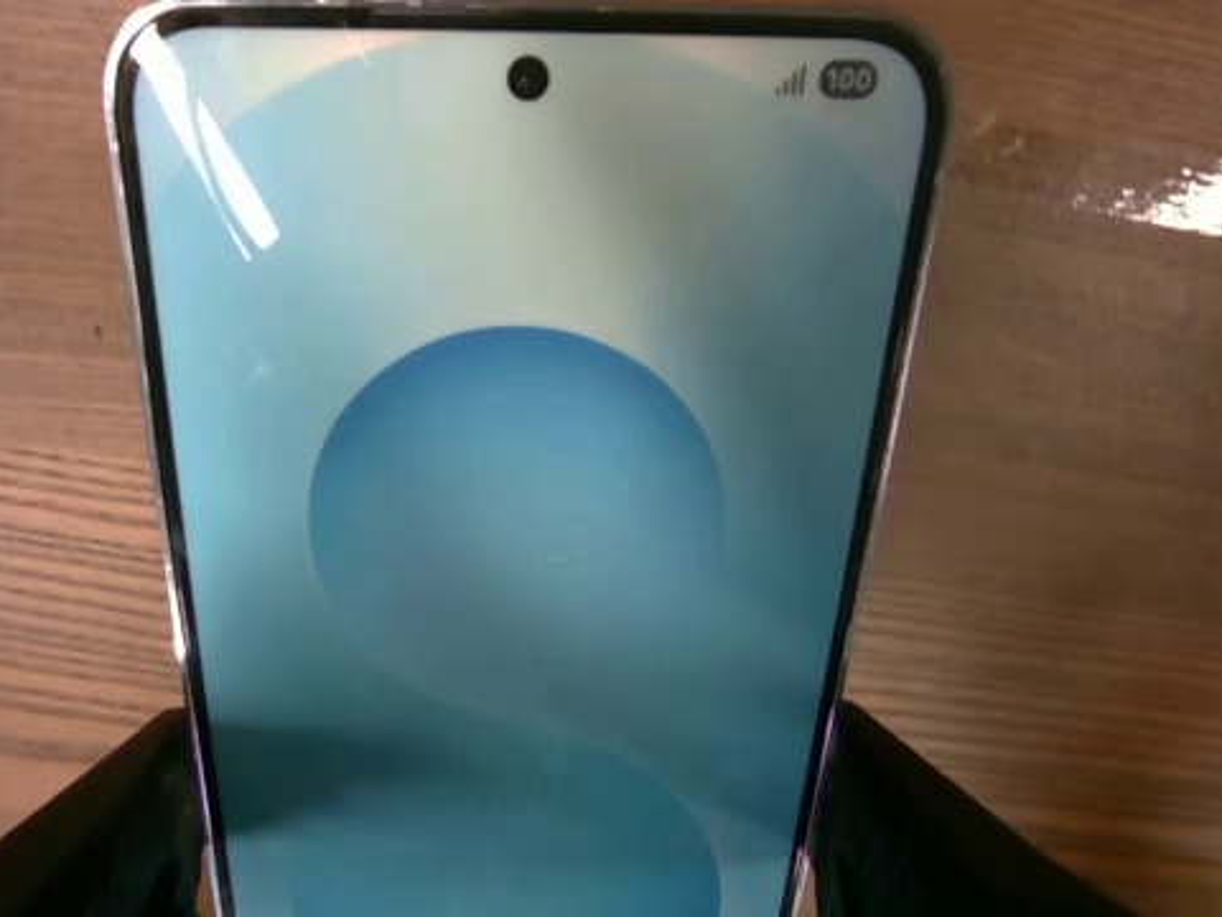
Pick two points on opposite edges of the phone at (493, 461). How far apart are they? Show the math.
Actual size ≈ 6.7 cm
Edges: (156, 461), (884, 461)
Size in the image = 884 - 156 = 728 px
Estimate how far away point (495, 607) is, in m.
0.080
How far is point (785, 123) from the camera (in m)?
0.067
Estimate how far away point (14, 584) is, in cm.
25.6
